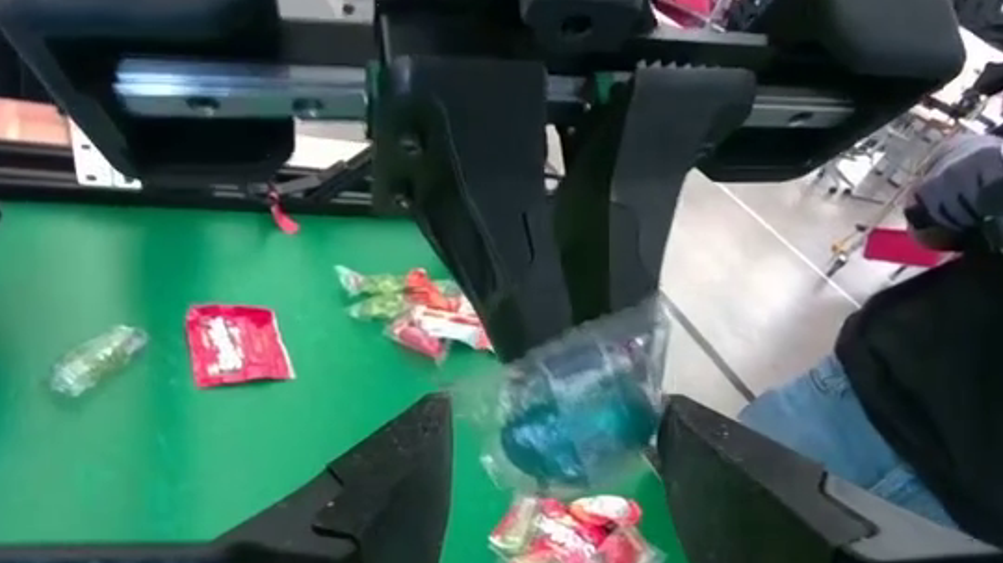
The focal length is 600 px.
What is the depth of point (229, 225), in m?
0.61
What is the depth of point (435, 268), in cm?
69.5
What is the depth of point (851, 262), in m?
3.73
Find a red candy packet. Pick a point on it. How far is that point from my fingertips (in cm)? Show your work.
Where the fingertips would meet: at (559, 419), depth ≈ 11.0 cm
Red candy packet: at (234, 342), depth ≈ 49.1 cm
Forward = object depth - fingertip depth = 49.1 - 11.0 = 38.1 cm
Right of the fingertips ≈ -23.0 cm
Down from the fingertips ≈ 0.4 cm
Total distance = √(forward² + right² + down²) = √(38.1² + (-23.0)² + 0.4²) = 44.5 cm
